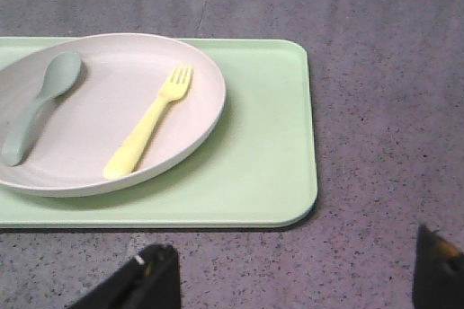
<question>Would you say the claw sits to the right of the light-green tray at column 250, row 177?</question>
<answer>yes</answer>
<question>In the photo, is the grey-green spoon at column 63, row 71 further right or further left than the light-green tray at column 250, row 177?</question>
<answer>left</answer>
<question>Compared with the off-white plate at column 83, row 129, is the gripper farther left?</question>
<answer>no</answer>
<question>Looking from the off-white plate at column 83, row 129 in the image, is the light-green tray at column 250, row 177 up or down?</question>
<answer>down</answer>
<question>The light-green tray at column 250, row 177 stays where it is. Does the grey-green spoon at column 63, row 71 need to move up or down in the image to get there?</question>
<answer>down</answer>
